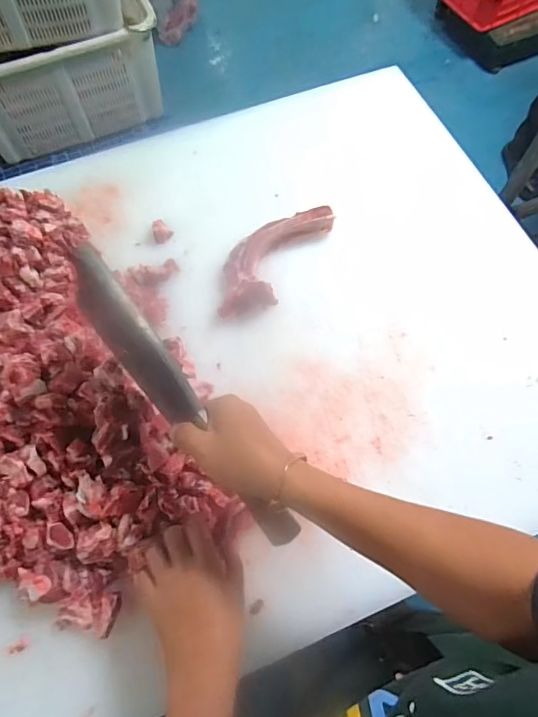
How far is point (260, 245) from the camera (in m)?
0.673
